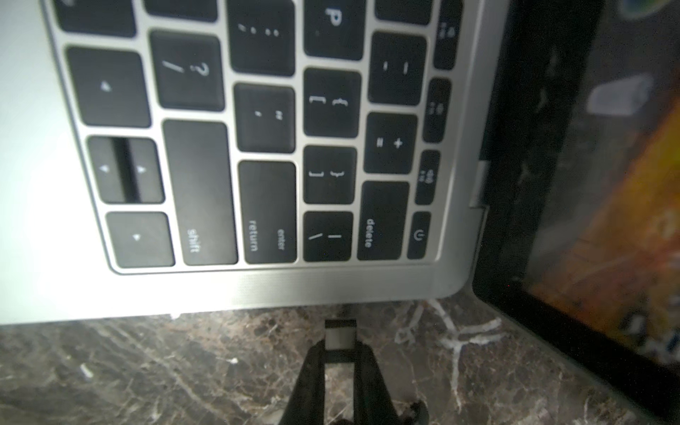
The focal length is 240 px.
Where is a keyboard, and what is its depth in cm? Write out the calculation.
Pixel: (263, 126)
Edges: (76, 136), (453, 136)
Size in pixels = 453 - 76 = 377 px
Actual size ≈ 10.3 cm
Distance = focal length × actual size / size in pixels = 240 × 10.3 / 377 = 6.6 cm
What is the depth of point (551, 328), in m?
0.067
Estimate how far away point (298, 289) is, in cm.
8.3
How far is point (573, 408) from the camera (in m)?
0.148
